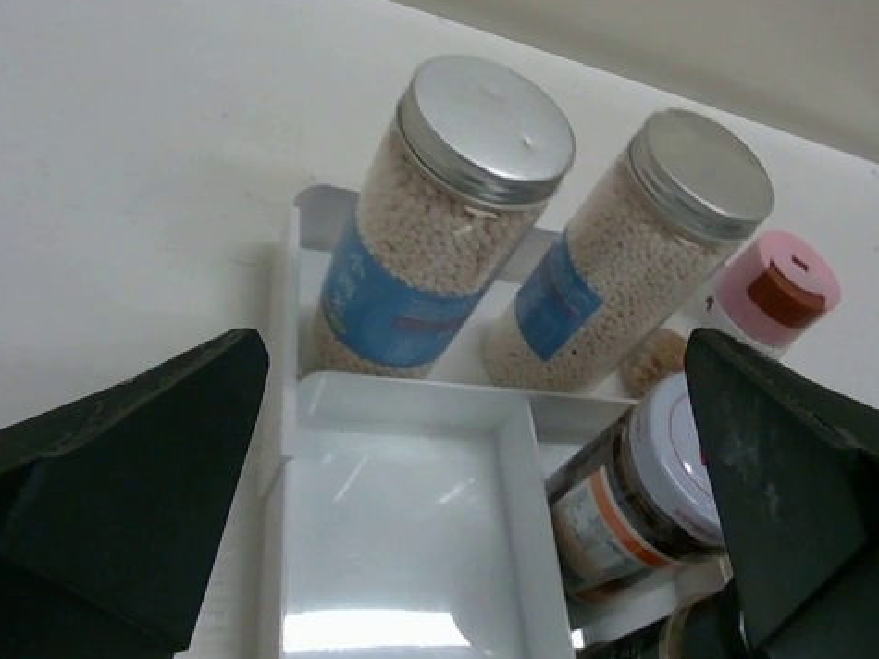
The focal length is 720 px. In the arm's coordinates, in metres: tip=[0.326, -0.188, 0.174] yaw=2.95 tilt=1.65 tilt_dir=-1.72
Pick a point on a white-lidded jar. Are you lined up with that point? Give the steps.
White-lidded jar: pixel (474, 158)
Where the gripper would land if lowered vertically: (287, 603)
Offset right in the image ≈ 0.002 m
Offset up in the image ≈ 0.078 m
Image right, in the arm's axes = (cos(yaw), sin(yaw)) = (cos(2.95), sin(2.95)) = (-0.982, 0.190)
Image up, in the arm's axes = (-sin(yaw), cos(yaw)) = (-0.190, -0.982)
Move = offset right · image right + offset up · image up = 0.002 · (-0.982, 0.190) + 0.078 · (-0.190, -0.982) = (-0.017, -0.076) m
New position = tip + move = (0.326, -0.188) + (-0.017, -0.076) = (0.309, -0.264) m
Distance to move = √((-0.017)² + (-0.076)²) = 0.078 m
Lined up (within 0.02 m)? 0.078 ≥ 0.02, so no
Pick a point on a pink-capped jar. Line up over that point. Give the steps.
Pink-capped jar: pixel (778, 287)
Where the gripper would land if lowered vertically: (287, 603)
Offset right in the image ≈ 0.166 m
Offset up in the image ≈ 0.123 m
Image right, in the arm's axes = (cos(yaw), sin(yaw)) = (cos(2.95), sin(2.95)) = (-0.982, 0.190)
Image up, in the arm's axes = (-sin(yaw), cos(yaw)) = (-0.190, -0.982)
Move = offset right · image right + offset up · image up = 0.166 · (-0.982, 0.190) + 0.123 · (-0.190, -0.982) = (-0.186, -0.089) m
New position = tip + move = (0.326, -0.188) + (-0.186, -0.089) = (0.140, -0.277) m
Distance to move = √((-0.186)² + (-0.089)²) = 0.206 m
Lined up to begin with (within 0.02 m)? 0.206 ≥ 0.02, so no
